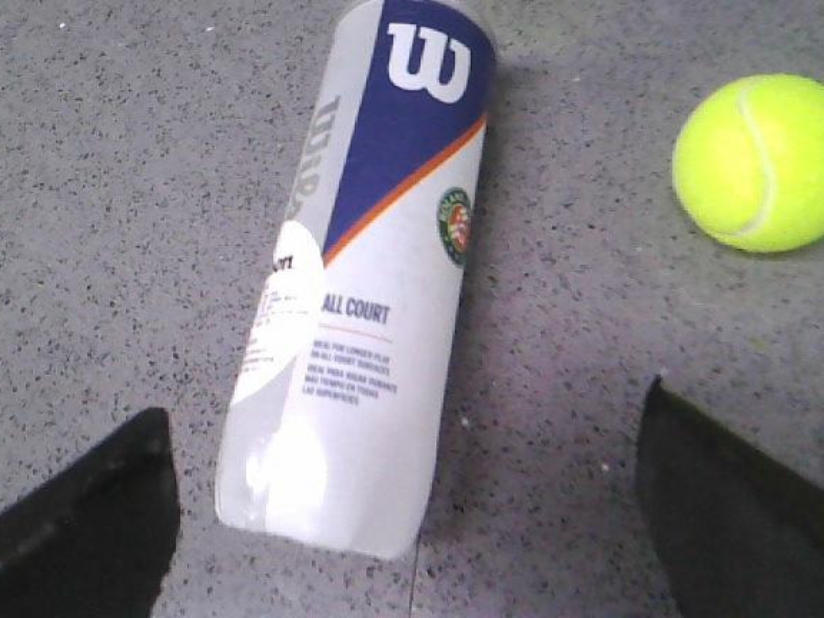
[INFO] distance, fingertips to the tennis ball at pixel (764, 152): 19.5 cm
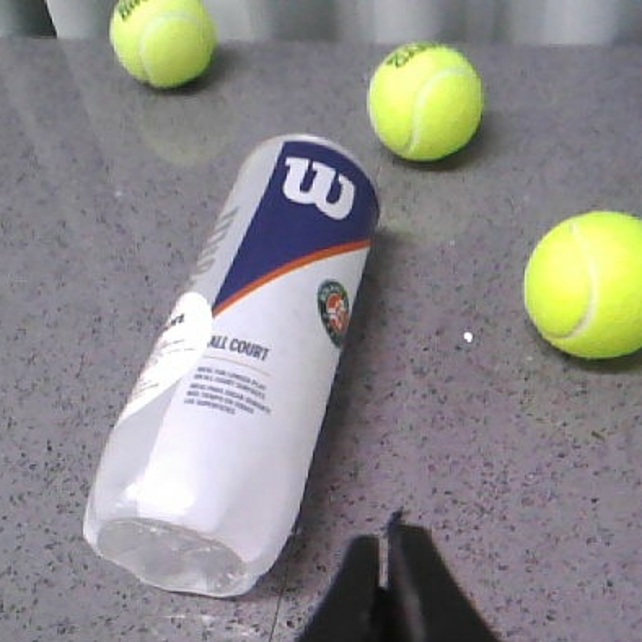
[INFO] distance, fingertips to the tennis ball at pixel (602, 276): 24.9 cm
